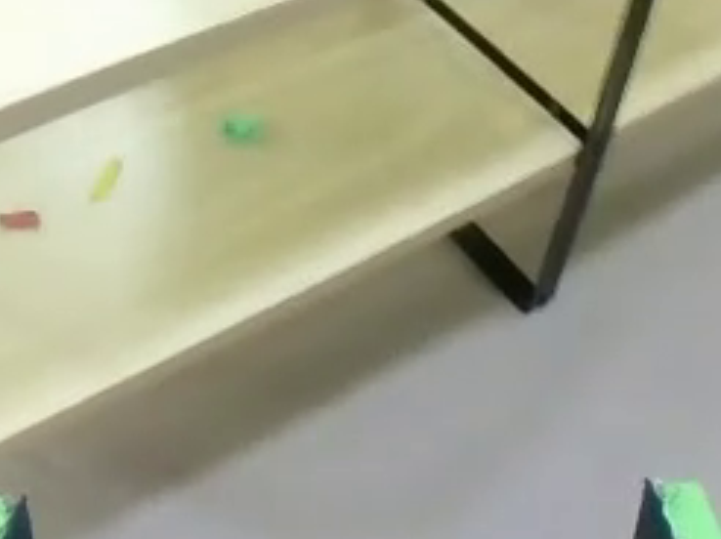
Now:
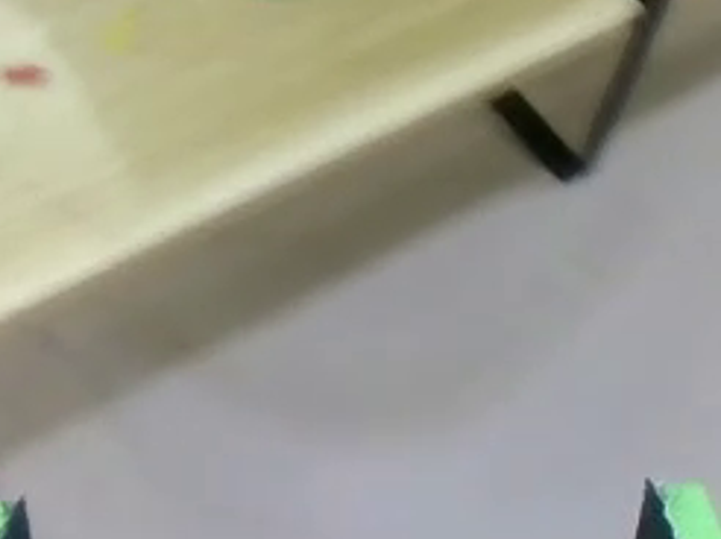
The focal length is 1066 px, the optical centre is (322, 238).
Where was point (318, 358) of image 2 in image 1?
[295, 479]
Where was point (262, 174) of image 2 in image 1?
[235, 307]
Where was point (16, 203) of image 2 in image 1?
[12, 335]
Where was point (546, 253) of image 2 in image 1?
[509, 375]
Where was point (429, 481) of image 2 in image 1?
out of view
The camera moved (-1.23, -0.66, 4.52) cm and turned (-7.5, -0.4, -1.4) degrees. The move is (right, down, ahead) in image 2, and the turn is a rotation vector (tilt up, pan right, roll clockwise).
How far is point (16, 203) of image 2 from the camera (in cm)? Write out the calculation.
Same point in image 1: (12, 335)
Lens distortion: too large to triangulate
Estimated depth ≈ 44.0 cm
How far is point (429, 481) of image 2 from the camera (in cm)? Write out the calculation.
Same point in image 1: out of view, so can't triangulate
Estimated depth ≈ 55.7 cm
